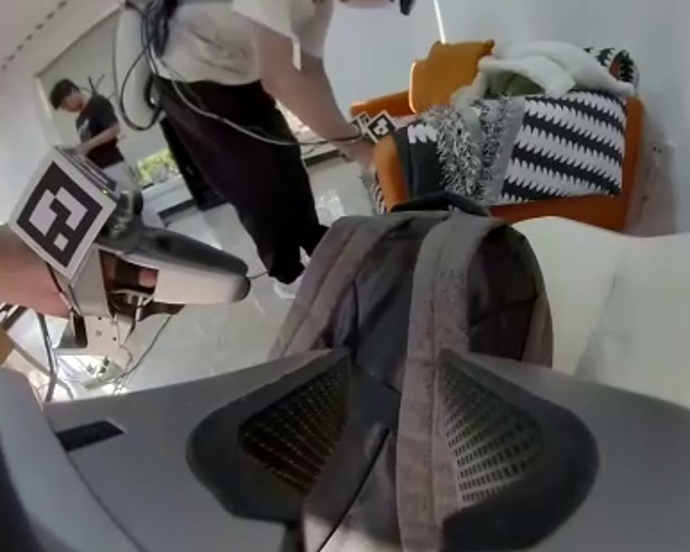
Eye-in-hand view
Q: The spot at pixel [567, 95] vs the spot at pixel [177, 379]: is the first one nearer the camera? Answer in JSON.
A: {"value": true}
Q: What depth does the camera see the black-and-white patterned throw at [547, 142] at in mm? Answer in JSON.
A: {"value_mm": 348}
Q: nearer the camera? the spot at pixel [587, 342] or the spot at pixel [387, 81]
Answer in JSON.
A: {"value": "spot at pixel [587, 342]"}
Q: I want to know how far the black-and-white patterned throw at [547, 142] is from the spot at pixel [587, 342]. (in mm) Answer in JSON.
A: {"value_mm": 348}
Q: Estimate the distance between the camera and the spot at pixel [544, 159]. (in mm) Answer in JSON.
A: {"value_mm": 362}
Q: Which one is closer to the lens, the spot at pixel [267, 293] or the spot at pixel [397, 72], in this image? Answer in JSON.
A: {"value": "spot at pixel [267, 293]"}
